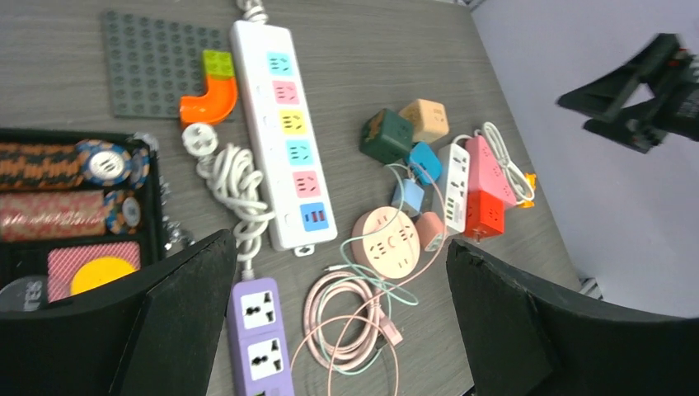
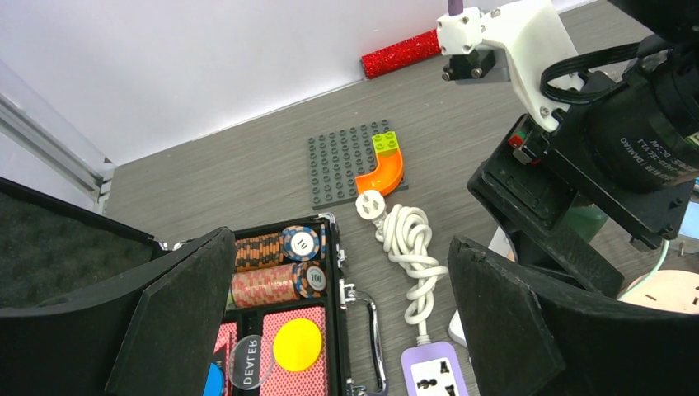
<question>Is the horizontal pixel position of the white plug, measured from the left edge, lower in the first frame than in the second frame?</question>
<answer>yes</answer>
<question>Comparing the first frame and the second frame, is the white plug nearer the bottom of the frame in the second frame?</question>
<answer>yes</answer>
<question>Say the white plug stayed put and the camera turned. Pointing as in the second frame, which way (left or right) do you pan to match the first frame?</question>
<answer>right</answer>
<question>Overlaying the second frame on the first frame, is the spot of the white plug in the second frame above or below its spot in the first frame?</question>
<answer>below</answer>
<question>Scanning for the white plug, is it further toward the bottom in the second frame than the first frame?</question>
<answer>yes</answer>
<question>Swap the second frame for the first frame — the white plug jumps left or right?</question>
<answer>left</answer>
